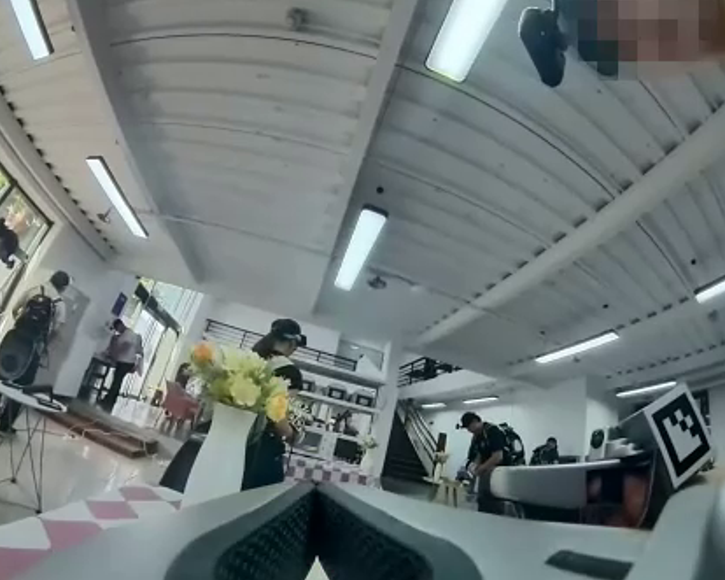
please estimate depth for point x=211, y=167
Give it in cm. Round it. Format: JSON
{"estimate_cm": 221}
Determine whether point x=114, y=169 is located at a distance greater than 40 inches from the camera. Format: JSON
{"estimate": true}
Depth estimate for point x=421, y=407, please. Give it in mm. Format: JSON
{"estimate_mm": 5123}
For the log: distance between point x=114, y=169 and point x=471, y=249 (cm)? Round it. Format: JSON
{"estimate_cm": 397}
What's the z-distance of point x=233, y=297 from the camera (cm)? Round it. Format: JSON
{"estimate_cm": 393}
